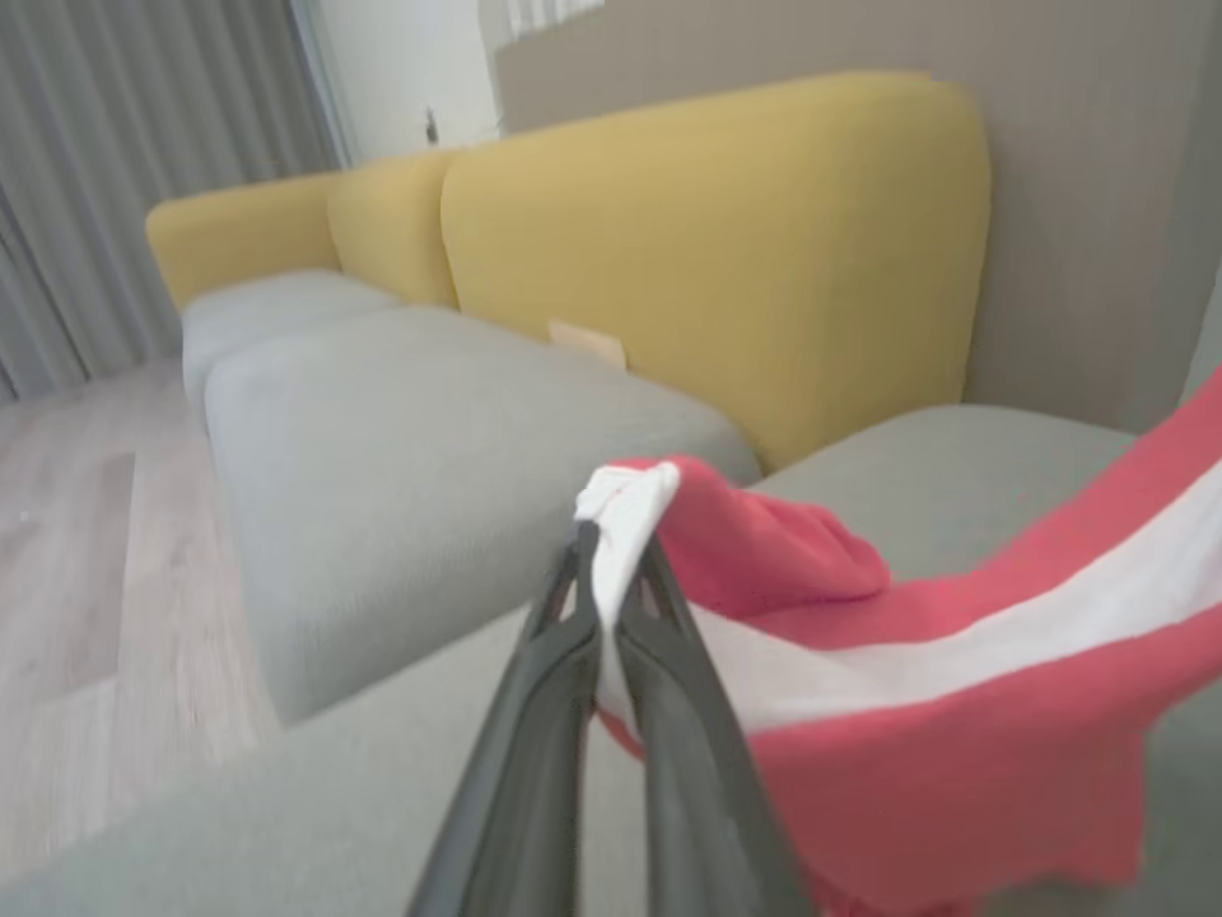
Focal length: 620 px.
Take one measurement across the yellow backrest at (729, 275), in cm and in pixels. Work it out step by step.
True size ≈ 46.5 cm
Edge pixels: (698, 100), (763, 461)
Size in the image = √((763 - 698)² + (461 - 100)²) = 367 px
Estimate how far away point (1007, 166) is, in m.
0.726
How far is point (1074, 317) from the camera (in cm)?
73.0
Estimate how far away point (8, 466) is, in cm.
195.9
